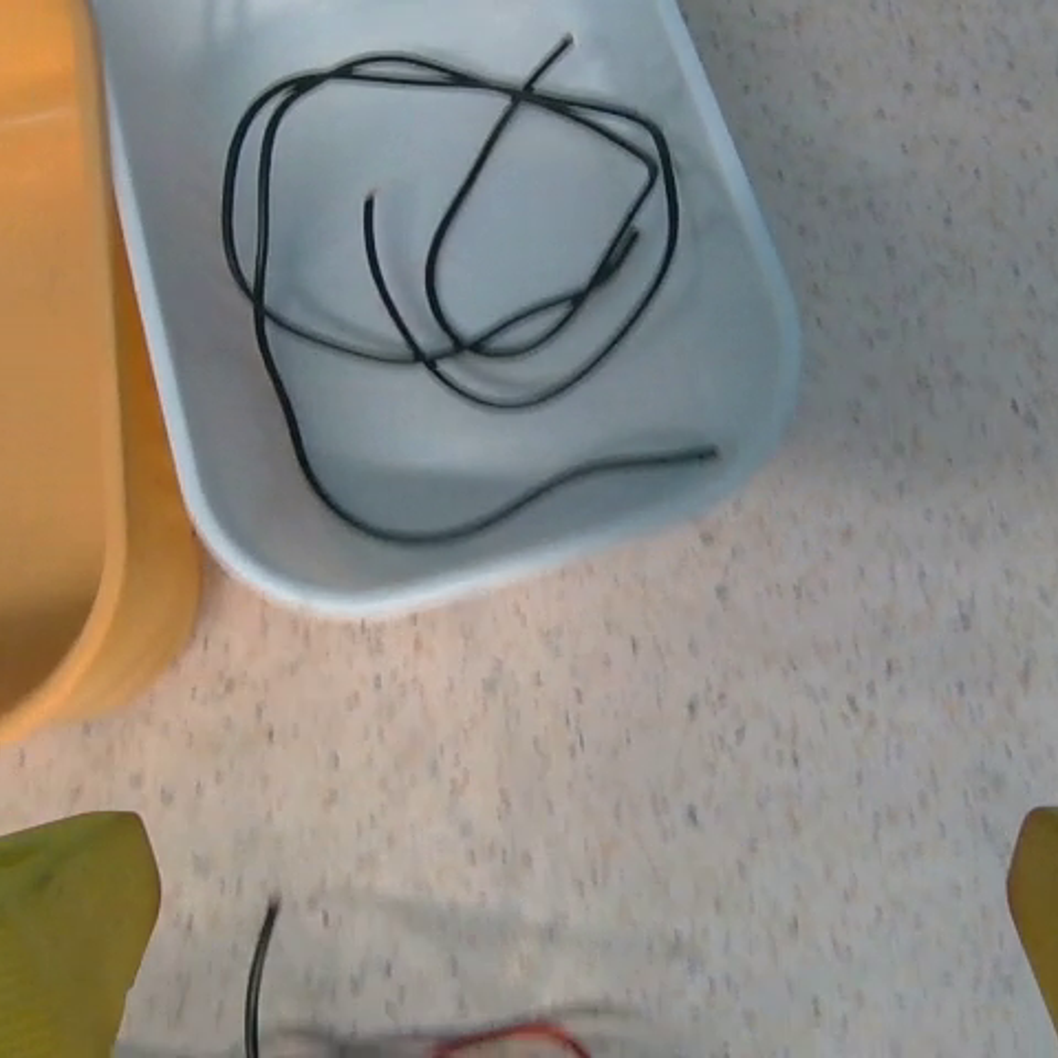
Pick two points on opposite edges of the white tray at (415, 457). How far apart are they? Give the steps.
True span ≈ 16.3 cm
Edge pixels: (145, 328), (752, 194)
Apparent span = √((752 - 145)² + (328 - 194)²) = 622 px
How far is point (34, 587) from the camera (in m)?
0.278
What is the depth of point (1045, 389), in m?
0.277
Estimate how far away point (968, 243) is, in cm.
28.9
